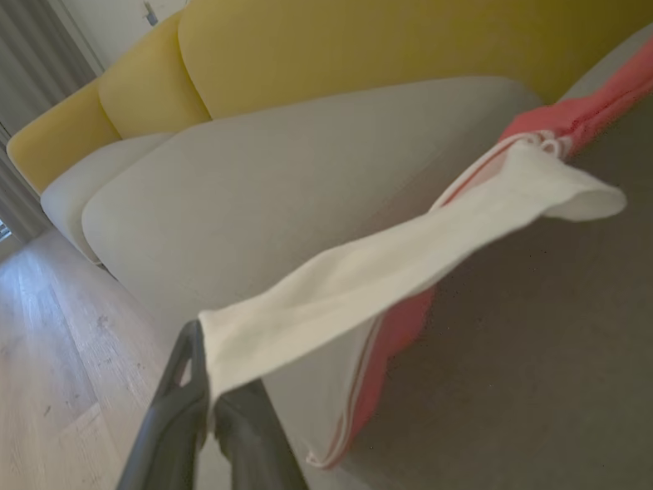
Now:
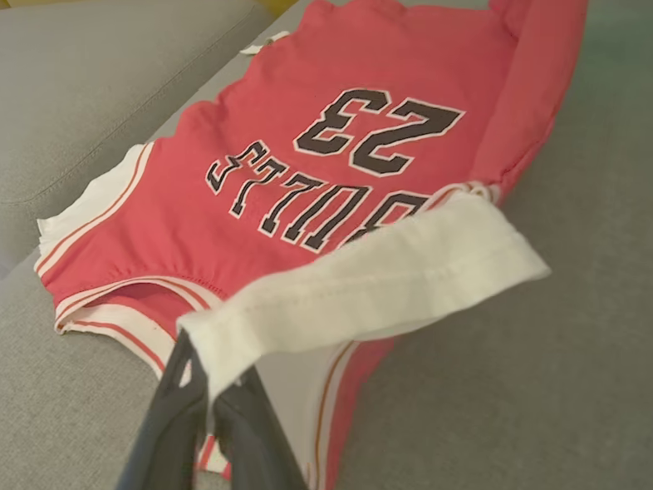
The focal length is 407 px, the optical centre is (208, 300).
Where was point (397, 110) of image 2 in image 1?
out of view
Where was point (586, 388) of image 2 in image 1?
out of view
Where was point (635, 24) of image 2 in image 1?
out of view
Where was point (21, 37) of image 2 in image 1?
[233, 141]
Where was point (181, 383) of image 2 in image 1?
on the gripper
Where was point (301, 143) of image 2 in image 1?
out of view
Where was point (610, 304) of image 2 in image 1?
out of view
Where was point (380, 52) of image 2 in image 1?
out of view
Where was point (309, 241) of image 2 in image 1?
out of view
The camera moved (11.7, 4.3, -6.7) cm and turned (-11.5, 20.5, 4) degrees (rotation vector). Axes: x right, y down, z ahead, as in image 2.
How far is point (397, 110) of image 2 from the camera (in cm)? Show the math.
Match in image 1: out of view, so can't triangulate
Estimated depth ≈ 28.8 cm
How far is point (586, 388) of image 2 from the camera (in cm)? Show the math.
Match in image 1: out of view, so can't triangulate
Estimated depth ≈ 17.2 cm
